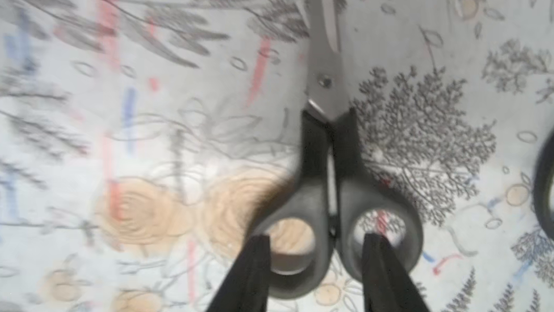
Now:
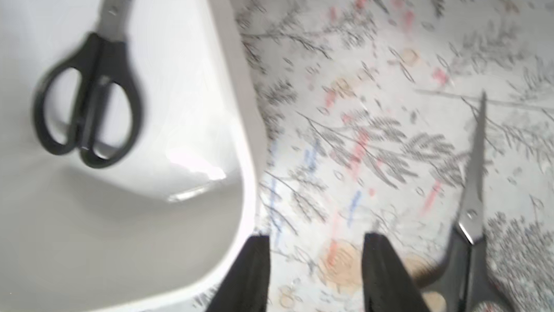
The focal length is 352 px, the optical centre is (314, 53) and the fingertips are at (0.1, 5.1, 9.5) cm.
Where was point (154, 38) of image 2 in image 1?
out of view
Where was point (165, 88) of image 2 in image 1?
out of view
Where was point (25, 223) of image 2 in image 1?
out of view
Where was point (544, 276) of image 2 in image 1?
[455, 149]
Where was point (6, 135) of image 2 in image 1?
out of view
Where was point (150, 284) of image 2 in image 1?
out of view
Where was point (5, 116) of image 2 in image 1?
out of view
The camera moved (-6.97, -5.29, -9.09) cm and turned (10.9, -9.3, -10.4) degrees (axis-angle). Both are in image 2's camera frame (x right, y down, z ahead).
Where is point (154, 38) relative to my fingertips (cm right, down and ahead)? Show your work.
Match in image 1: out of view, so can't triangulate
Estimated depth ≈ 22.0 cm
Right of the camera = (x - centre x) * depth / focal length = (154 - 314) * 22.0 / 352 = -10.0 cm
Down from the camera = (y - centre y) * depth / focal length = (38 - 53) * 22.0 / 352 = -0.9 cm
From the fingertips = (right, down, depth) - fingertips = (-10.0, -0.9, 22.0) - (0.1, 5.1, 9.5) = (-10.1, -6.0, 12.5) cm
Between the fingers? no
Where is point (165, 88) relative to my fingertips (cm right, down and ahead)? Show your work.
Match in image 1: out of view, so can't triangulate
Estimated depth ≈ 22.1 cm
Right of the camera = (x - centre x) * depth / focal length = (165 - 314) * 22.1 / 352 = -9.4 cm
Down from the camera = (y - centre y) * depth / focal length = (88 - 53) * 22.1 / 352 = 2.2 cm
From the fingertips = (right, down, depth) - fingertips = (-9.4, 2.2, 22.1) - (0.1, 5.1, 9.5) = (-9.5, -2.9, 12.6) cm
Between the fingers? no
